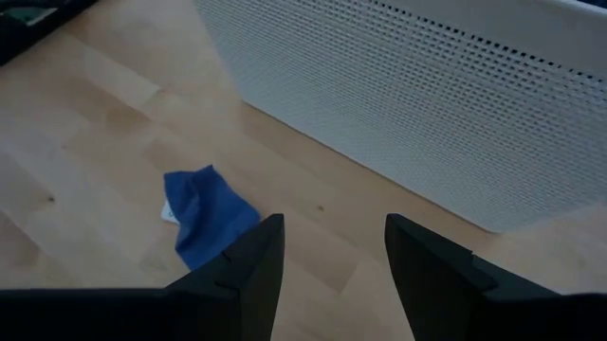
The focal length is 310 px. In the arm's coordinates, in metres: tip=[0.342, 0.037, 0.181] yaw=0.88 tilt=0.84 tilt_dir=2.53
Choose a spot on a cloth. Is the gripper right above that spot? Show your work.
Cloth: pixel (215, 216)
Where the gripper would land: (336, 289)
Gap right in the image ≈ -0.114 m
Gap up in the image ≈ 0.065 m
Image right, in the arm's axes = (cos(yaw), sin(yaw)) = (cos(0.88), sin(0.88)) = (0.637, 0.771)
Image up, in the arm's axes = (-sin(yaw), cos(yaw)) = (-0.771, 0.637)
Move = gap right · image right + gap up · image up = -0.114 · (0.637, 0.771) + 0.065 · (-0.771, 0.637) = (-0.123, -0.046) m
Goal = tip + move = (0.342, 0.037) + (-0.123, -0.046) = (0.219, -0.009) m
Distance to move = √((-0.123)² + (-0.046)²) = 0.131 m
Lined up (within 0.02 m)? 0.131 ≥ 0.02, so no
